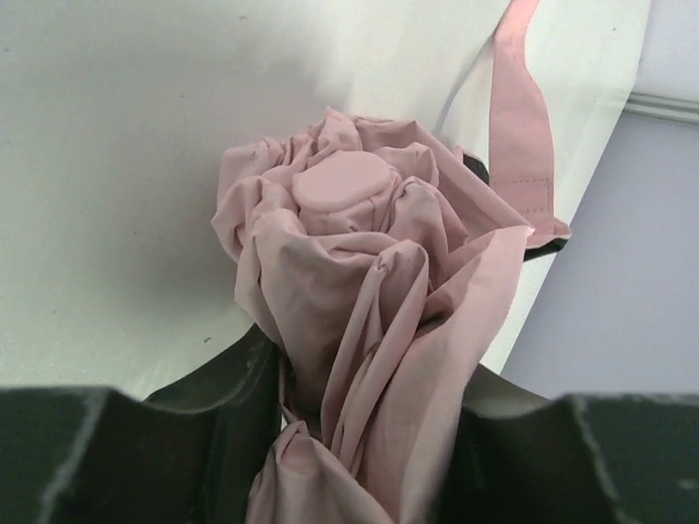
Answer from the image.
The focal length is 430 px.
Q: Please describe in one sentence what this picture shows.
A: A dark gripper is positioned around a bunched pink fabric item with a strap, above a pale, off-white surface.
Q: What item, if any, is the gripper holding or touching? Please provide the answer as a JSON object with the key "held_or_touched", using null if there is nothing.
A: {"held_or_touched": "pink fabric item"}
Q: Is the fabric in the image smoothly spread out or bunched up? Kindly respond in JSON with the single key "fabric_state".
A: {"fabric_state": "bunched up"}
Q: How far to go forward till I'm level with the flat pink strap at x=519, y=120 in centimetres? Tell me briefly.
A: Looks like 11.1 centimetres.
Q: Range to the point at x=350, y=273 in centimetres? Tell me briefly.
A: Approximately 8.9 centimetres.
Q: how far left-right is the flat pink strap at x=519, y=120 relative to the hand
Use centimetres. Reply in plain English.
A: 8.8 centimetres to the right to line up with the flat pink strap at x=519, y=120.
